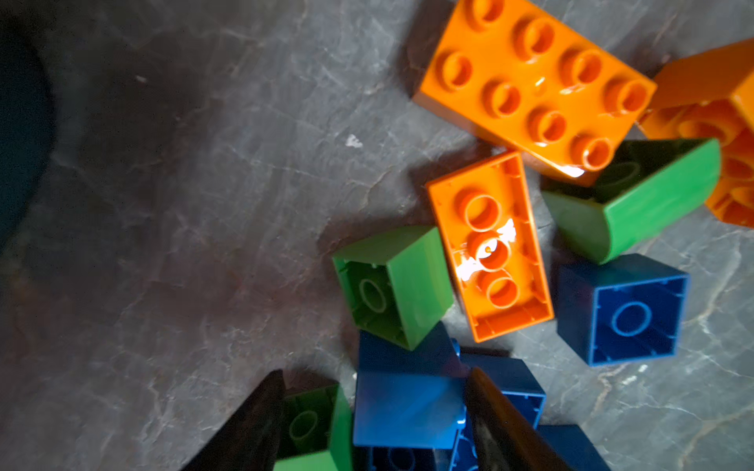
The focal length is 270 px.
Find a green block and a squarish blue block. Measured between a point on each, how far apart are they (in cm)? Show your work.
Green block: at (391, 269), depth ≈ 8.2 cm
Squarish blue block: at (621, 300), depth ≈ 9.7 cm
Difference across the image ≈ 8.6 cm
Depth difference = 9.7 - 8.2 = 1.5 cm
Distance = √(difference across the image² + depth difference²) = √(8.6² + 1.5²) = 8.7 cm
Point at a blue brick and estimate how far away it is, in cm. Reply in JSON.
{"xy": [566, 439], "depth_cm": 13.2}
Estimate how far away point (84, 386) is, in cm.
13.6
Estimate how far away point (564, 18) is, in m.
0.091
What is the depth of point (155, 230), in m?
0.113
